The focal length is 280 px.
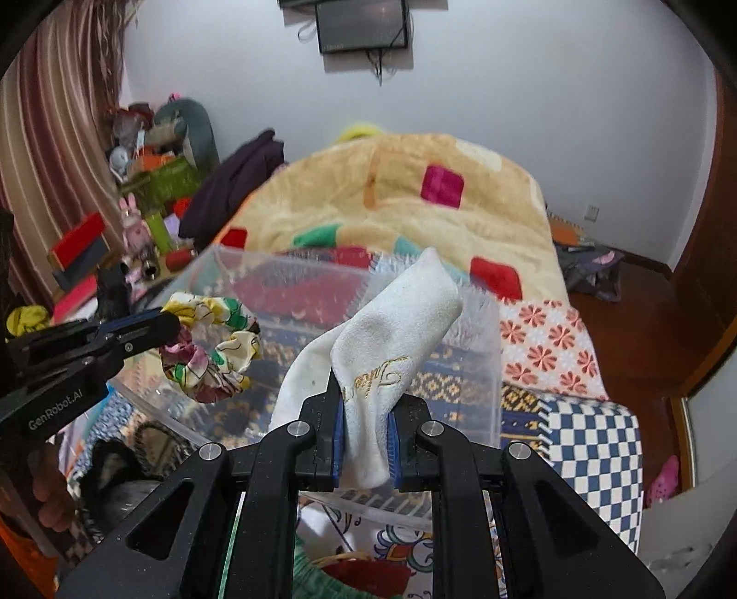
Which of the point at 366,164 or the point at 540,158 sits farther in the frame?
the point at 540,158

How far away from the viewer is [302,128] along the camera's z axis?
1.27m

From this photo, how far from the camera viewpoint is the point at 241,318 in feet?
0.63

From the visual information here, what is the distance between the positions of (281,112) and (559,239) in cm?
150.8

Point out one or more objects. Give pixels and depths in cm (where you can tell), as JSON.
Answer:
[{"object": "cluttered side table", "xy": [148, 194], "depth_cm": 114.1}, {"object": "clear plastic bin", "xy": [488, 369]}, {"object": "white cloth pouch", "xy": [392, 341], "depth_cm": 10.1}]

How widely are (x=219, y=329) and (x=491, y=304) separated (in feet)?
0.65

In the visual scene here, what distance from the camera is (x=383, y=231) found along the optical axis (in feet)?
1.42

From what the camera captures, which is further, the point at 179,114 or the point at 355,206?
the point at 179,114

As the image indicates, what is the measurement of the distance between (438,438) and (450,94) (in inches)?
55.42

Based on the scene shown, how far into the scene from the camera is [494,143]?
3.584 feet

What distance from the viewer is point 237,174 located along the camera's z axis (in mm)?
698

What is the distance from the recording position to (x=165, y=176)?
3.786 ft

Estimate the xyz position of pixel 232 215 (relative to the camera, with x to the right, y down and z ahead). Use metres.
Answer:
(-0.338, -0.239, 0.676)

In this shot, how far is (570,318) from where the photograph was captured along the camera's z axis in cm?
33.1

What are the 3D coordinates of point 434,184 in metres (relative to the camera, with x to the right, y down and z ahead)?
(0.151, -0.247, 0.534)

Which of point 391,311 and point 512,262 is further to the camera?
point 512,262

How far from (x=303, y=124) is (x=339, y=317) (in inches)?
55.24

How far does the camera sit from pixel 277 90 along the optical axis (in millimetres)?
1122
